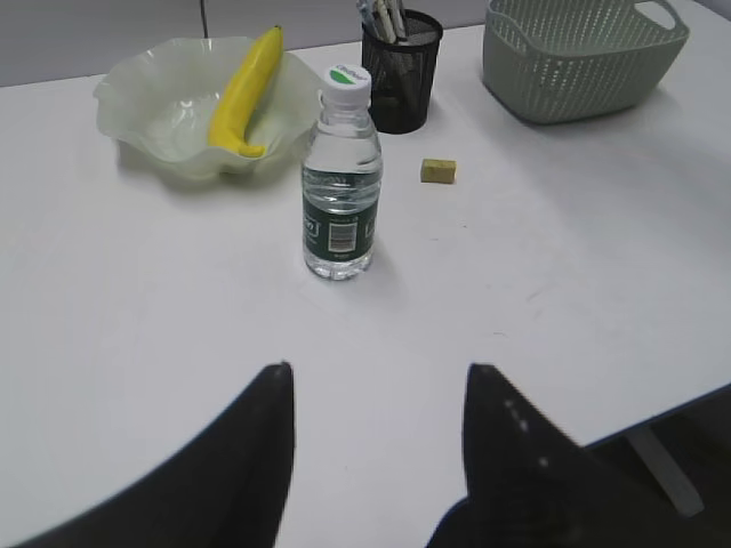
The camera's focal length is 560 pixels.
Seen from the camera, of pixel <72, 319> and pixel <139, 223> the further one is pixel <139, 223>.
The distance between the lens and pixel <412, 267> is 47.6 centimeters.
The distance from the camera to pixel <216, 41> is 61.2 centimeters.
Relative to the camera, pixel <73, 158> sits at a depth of 54.5 centimeters.
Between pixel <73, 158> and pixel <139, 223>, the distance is 11.9 centimeters.
